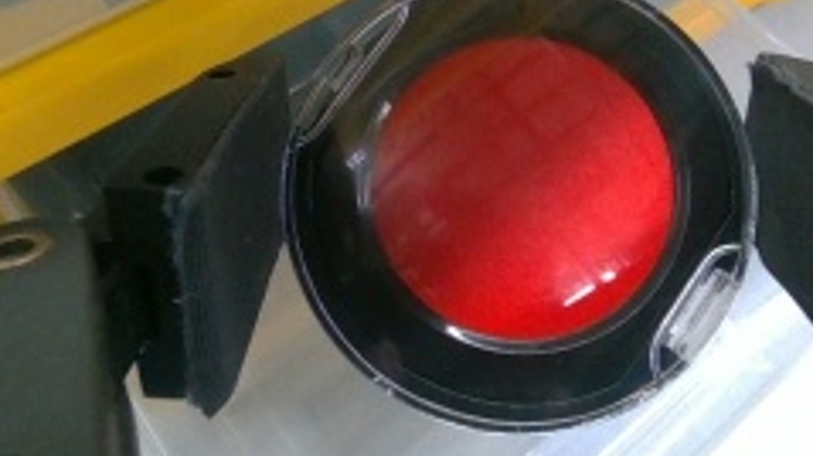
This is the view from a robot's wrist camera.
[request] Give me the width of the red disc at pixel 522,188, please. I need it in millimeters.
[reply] 37 mm
